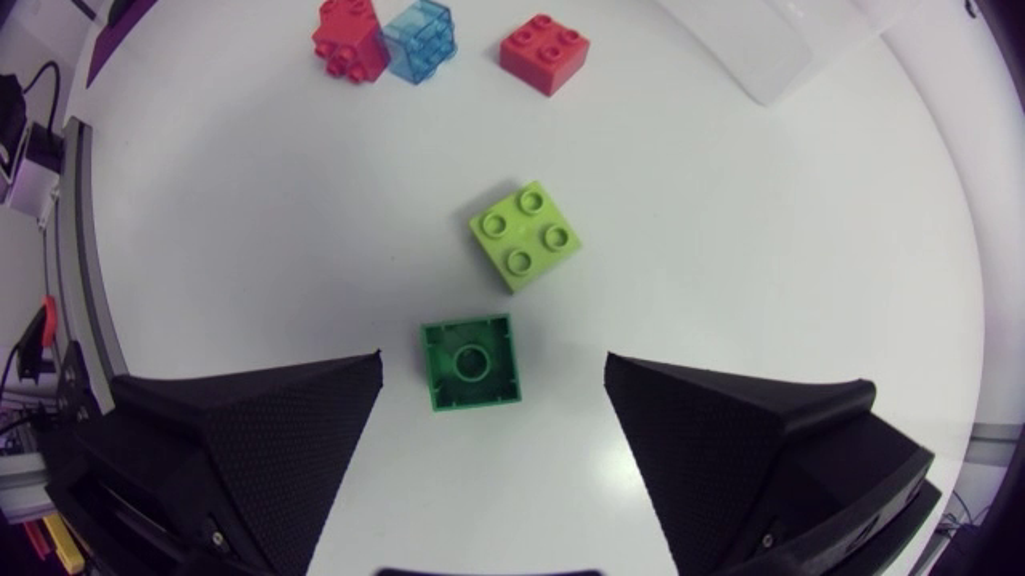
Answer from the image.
Q1. What width must the gripper clear to close on the green brick @ (524, 234)?
A1. 31 mm

Q2. Tell me how far it is between the green brick @ (524, 234) and the translucent blue brick @ (418, 32).
A2. 103 mm

Q3. Say the depth of the green brick @ (524, 234).
A3. 133 mm

